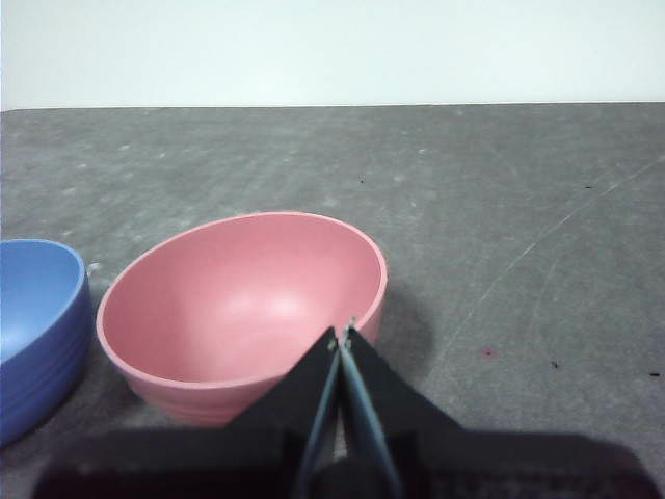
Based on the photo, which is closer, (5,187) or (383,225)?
(383,225)

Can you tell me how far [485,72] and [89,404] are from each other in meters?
0.666

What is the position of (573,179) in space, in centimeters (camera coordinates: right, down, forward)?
(23.8, -7.0, 48.2)

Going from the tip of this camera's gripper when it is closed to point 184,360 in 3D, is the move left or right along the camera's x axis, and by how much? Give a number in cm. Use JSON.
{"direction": "left", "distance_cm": 9.4}

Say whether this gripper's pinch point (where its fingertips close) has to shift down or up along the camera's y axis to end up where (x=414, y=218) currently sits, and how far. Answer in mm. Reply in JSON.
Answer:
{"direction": "up", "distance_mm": 53}

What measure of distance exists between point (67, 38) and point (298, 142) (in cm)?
50.2

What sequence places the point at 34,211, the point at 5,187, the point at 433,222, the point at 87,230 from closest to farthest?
the point at 433,222 < the point at 87,230 < the point at 34,211 < the point at 5,187

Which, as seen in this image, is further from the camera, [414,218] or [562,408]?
[414,218]

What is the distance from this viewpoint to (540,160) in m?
0.527

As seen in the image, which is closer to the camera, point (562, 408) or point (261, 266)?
point (562, 408)

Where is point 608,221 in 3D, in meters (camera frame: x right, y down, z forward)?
(0.232, -0.023, 0.408)

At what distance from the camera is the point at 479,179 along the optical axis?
500 millimetres

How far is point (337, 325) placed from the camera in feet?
0.972

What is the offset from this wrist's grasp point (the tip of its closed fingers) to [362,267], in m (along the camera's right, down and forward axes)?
(0.013, -0.014, 0.145)

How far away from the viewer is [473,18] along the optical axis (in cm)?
67.1

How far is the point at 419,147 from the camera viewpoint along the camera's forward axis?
0.594m

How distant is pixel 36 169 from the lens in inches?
24.61

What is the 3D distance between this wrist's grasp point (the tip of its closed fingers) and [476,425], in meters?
0.153

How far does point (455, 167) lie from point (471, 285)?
0.220 metres

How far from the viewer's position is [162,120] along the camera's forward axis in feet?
2.565

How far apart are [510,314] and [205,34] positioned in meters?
0.679

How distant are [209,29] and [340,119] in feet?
0.865

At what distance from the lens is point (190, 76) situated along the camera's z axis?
31.71 inches

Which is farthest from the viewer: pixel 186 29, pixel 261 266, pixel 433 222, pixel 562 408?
pixel 186 29

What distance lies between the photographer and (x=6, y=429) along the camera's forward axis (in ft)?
0.749

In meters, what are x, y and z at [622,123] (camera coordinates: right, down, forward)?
(0.363, -0.161, 0.607)

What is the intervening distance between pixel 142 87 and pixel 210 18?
18.7 centimetres
